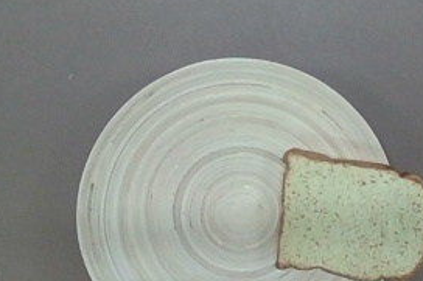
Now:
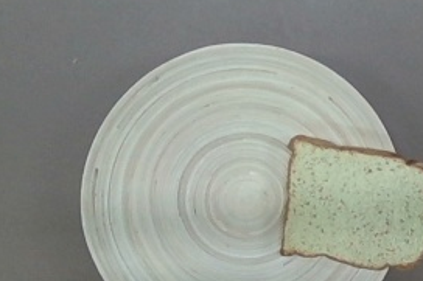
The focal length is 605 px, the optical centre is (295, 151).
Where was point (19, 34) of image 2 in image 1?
[15, 51]
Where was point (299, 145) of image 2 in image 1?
[293, 158]
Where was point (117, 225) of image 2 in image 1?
[113, 240]
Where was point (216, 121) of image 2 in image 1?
[211, 135]
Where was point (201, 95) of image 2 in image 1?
[195, 109]
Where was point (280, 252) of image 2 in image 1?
[276, 265]
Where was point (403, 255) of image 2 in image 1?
[398, 267]
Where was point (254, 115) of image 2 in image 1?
[248, 129]
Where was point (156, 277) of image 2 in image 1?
out of view
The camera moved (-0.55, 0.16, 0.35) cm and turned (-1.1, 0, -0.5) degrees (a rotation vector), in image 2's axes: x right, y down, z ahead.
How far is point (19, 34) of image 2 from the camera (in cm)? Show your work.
Match in image 1: (15, 51)
Lens distortion: small
With the camera's turn undone = (15, 51) rotated by (1.1, 0, 0.5) degrees = (15, 37)
Disparity in x = 15 - 19 = -4 px, too small to triangulate
Depth by eye ~ 56.7 cm
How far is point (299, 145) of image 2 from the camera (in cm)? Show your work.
Match in image 1: (293, 158)
Lens distortion: small
With the camera's turn undone = (293, 158) rotated by (1.1, 0, 0.5) degrees = (293, 146)
Disparity in x = 293 - 299 = -6 px, too small to triangulate
Depth by eye ~ 55.9 cm
